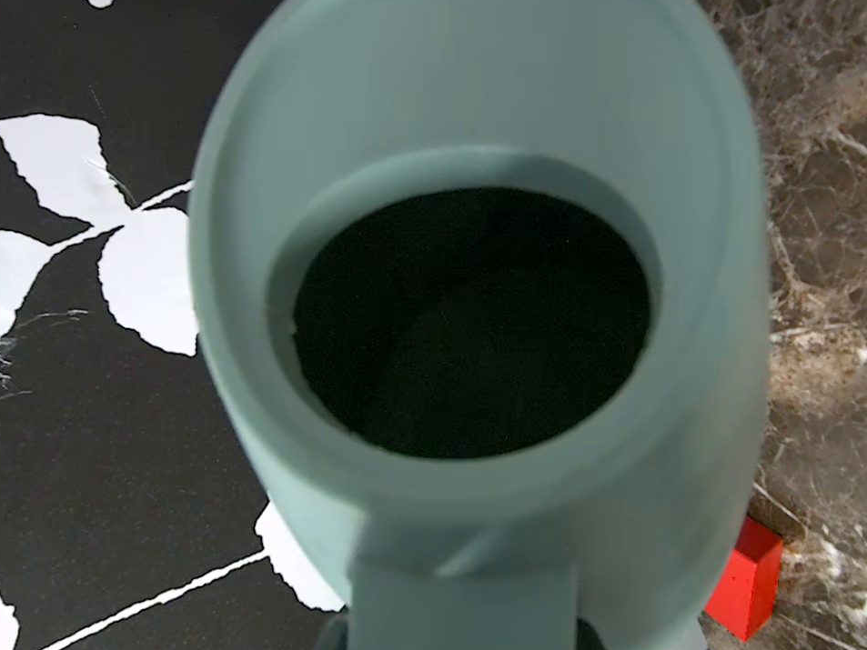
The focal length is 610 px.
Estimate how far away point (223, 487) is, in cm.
37.2
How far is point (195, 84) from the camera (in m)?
0.428
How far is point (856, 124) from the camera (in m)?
0.252
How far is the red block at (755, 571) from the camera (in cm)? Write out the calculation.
True size ≈ 6.1 cm
Edges: (730, 630), (773, 531)
Size in pixels = √((773 − 730)² + (630 − 531)²) = 108 px
Distance = focal length × true size / size in pixels = 610 × 6.1 / 108 = 34.5 cm
